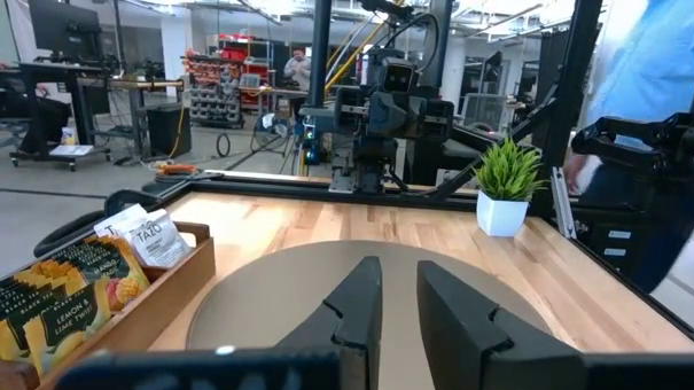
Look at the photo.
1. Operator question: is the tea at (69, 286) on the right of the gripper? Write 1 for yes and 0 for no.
0
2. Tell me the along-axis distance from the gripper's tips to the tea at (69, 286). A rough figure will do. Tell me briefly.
Still 6 inches.
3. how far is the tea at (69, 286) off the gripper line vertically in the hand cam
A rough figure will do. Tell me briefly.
Target offset 4 inches down.
